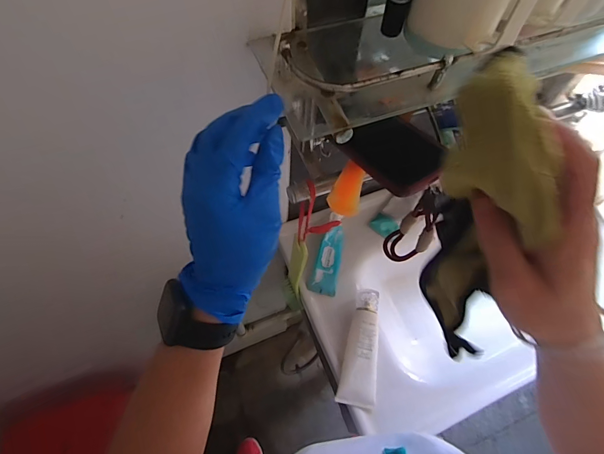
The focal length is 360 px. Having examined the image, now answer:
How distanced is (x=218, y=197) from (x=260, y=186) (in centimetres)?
2.9

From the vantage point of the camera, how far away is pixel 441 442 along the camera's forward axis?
33.1 cm

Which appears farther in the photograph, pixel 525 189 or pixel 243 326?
pixel 243 326

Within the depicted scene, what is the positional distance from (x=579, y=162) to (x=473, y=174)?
0.05m

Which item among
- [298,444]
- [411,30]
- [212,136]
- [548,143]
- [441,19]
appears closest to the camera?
[548,143]

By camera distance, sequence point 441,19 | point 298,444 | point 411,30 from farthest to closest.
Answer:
point 298,444, point 411,30, point 441,19

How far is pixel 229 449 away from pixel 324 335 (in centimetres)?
96.2

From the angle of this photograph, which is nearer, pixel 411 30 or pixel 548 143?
pixel 548 143

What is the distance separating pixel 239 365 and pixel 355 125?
3.939ft

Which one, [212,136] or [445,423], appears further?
[445,423]

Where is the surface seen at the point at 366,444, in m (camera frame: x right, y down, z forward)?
(0.061, 0.205, 0.342)

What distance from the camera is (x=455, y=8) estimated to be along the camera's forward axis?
0.914ft

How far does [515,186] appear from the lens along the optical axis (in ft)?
0.61

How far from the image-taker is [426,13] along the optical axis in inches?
11.55

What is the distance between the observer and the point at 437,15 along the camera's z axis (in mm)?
287

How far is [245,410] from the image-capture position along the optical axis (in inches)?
50.71

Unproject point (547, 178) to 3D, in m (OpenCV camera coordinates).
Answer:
(0.121, -0.024, 0.178)

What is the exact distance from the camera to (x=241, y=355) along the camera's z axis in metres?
1.31

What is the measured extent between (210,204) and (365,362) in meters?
0.40

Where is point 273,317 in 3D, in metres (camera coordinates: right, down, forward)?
(-0.092, 0.287, 1.154)

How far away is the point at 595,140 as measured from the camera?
3.694ft

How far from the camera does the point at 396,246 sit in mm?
465

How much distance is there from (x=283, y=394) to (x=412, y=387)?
828 mm
